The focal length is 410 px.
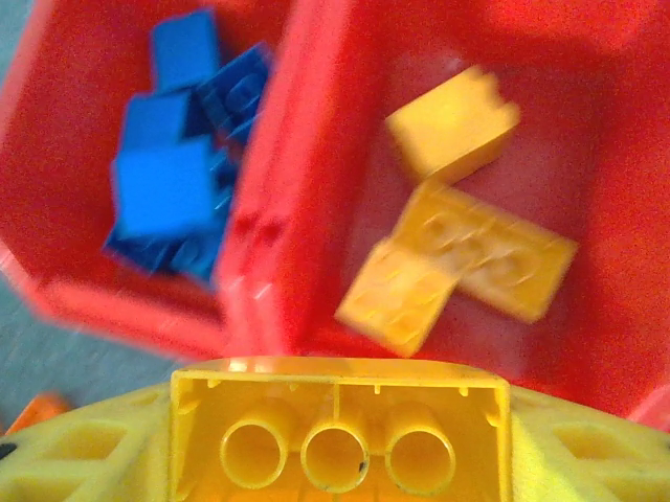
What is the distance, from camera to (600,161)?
6.62 inches

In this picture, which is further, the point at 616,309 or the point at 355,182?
the point at 355,182

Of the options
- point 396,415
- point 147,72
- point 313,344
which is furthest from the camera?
point 147,72

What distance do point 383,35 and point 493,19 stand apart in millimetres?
45

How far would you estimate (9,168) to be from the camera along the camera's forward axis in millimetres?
159

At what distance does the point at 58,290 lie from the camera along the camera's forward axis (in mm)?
175

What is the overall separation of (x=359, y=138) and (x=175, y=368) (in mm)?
145

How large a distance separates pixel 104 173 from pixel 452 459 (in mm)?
199

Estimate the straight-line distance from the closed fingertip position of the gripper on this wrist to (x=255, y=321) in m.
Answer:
0.05

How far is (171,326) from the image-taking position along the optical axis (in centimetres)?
16.5

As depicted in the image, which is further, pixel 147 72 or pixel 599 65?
pixel 147 72

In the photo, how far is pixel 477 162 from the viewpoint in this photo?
0.579 feet

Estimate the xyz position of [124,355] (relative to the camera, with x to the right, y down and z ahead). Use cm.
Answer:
(-11.3, 5.7, 21.3)

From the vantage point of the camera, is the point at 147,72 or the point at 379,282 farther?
the point at 147,72

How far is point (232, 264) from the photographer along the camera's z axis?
0.405 ft

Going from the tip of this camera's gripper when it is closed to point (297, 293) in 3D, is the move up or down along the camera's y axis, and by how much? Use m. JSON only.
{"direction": "up", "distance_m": 0.020}

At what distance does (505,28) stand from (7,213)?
8.55 inches

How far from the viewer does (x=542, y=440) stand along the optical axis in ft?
0.22

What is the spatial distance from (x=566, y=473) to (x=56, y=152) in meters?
0.21

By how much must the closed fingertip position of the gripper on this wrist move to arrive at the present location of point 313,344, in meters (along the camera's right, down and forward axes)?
(-0.010, 0.002, 0.062)

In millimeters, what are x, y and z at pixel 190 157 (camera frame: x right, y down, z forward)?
(-57, -35, 156)

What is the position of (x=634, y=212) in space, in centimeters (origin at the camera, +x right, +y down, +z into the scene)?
(9.5, -1.1, 13.0)

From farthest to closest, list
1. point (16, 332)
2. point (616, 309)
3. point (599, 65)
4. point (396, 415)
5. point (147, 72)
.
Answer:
point (16, 332) > point (147, 72) > point (599, 65) > point (616, 309) > point (396, 415)

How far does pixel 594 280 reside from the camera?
0.490 feet

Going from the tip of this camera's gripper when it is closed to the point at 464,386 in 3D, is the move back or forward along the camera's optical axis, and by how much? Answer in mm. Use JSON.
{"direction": "back", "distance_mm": 22}

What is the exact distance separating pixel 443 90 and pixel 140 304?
150 mm

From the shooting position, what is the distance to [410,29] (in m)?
0.18
